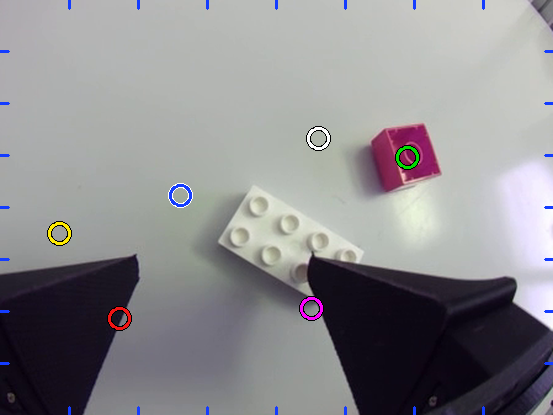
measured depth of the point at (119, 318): 0.088 m
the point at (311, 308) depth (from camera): 0.141 m
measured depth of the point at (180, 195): 0.141 m
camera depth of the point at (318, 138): 0.156 m
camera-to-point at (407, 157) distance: 0.141 m
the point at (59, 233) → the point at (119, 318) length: 0.082 m
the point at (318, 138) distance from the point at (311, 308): 0.093 m
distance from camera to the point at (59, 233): 0.127 m
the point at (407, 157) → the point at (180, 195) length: 0.125 m
